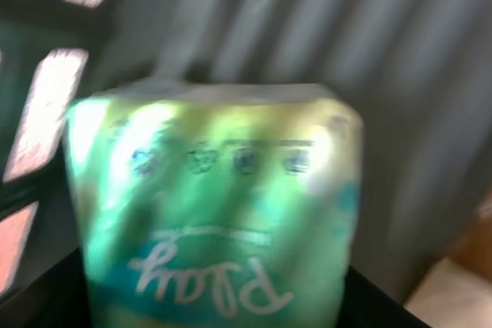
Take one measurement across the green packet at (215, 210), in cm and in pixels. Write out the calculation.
True size ≈ 5.0 cm
Edge pixels: (75, 208), (355, 213)
Size in the image = sqrt((355 - 75)^2 + (213 - 208)^2) = 280 px
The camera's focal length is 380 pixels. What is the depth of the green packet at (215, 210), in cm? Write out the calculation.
Distance = focal length * true size / size in the image = 380 * 5.0 / 280 = 6.8 cm
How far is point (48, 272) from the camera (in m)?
0.074
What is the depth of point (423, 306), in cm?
8.9
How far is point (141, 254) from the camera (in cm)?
6.6
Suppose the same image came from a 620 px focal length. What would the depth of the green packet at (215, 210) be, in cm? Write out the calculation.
Distance = focal length * true size / size in the image = 620 * 5.0 / 280 = 11.1 cm
